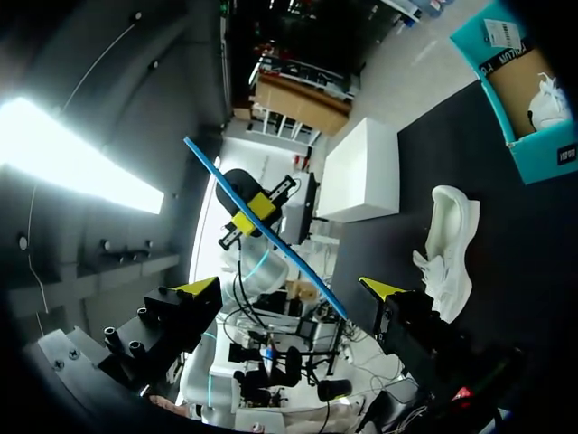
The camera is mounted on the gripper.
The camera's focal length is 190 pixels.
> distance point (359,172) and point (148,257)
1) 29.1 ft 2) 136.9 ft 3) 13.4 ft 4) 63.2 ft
3)
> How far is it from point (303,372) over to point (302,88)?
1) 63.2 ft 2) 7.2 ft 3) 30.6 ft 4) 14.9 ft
4)
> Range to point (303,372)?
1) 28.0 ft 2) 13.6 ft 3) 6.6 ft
3)
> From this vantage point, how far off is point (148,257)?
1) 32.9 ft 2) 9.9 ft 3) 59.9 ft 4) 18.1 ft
2)
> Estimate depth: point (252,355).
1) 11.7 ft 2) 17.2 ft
1)
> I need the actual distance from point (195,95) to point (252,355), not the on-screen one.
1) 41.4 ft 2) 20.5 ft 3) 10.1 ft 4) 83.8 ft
2)
